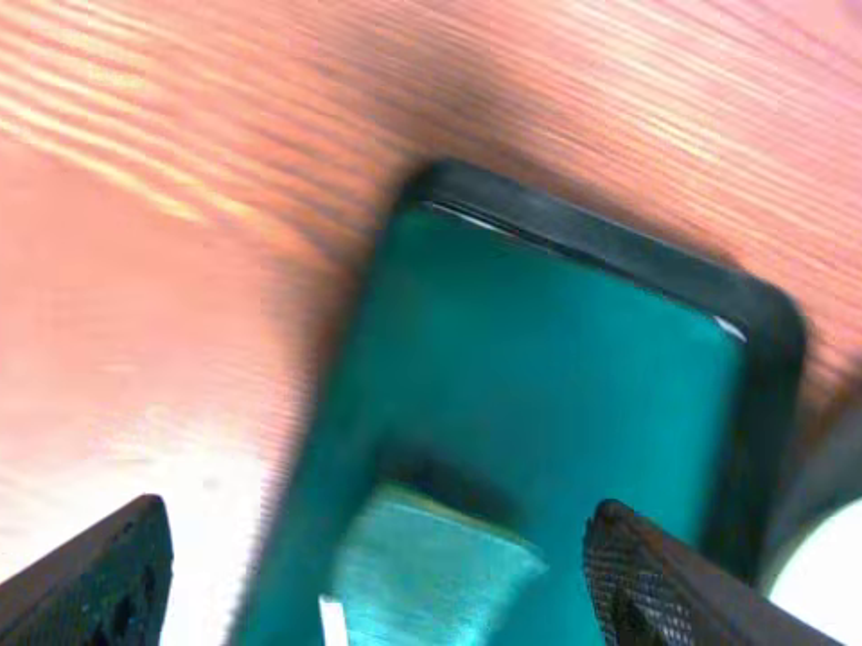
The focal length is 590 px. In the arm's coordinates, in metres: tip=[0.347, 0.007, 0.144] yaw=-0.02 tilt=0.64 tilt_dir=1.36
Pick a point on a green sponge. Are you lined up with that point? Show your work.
Green sponge: at (433, 573)
Spot straight below the gripper: (325, 464)
Error right in the picture ≈ 0.039 m
Error up in the picture ≈ -0.037 m
Picture right, in the arm's axes = (cos(yaw), sin(yaw)) = (cos(-0.02), sin(-0.02)) = (1.000, -0.020)
Picture up, in the arm's axes = (-sin(yaw), cos(yaw)) = (0.020, 1.000)
Move = error right × picture right + error up × picture up = 0.039 × (1.000, -0.020) + (-0.037) × (0.020, 1.000) = (0.038, -0.038) m
Goal = tip + move = (0.347, 0.007) + (0.038, -0.038) = (0.385, -0.031) m
Distance to move = √(0.038² + (-0.038)²) = 0.054 m
Lined up (within 0.02 m)? 0.054 ≥ 0.02, so no
